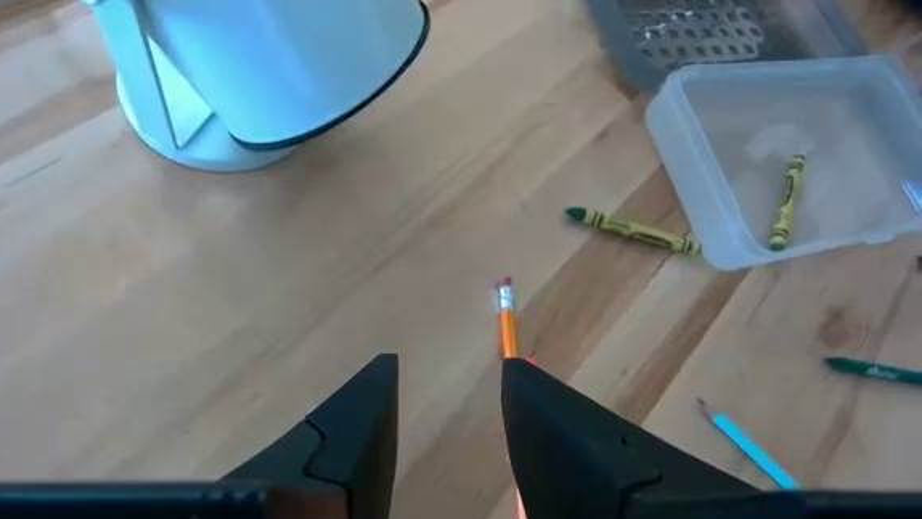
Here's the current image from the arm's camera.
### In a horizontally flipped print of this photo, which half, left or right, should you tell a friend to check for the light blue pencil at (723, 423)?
left

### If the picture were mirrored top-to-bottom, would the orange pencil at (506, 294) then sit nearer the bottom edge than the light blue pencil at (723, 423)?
yes

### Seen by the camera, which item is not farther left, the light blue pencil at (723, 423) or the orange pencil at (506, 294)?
the light blue pencil

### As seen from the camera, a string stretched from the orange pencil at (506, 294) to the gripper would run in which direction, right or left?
left

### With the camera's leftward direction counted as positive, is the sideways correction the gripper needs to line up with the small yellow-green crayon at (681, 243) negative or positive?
negative

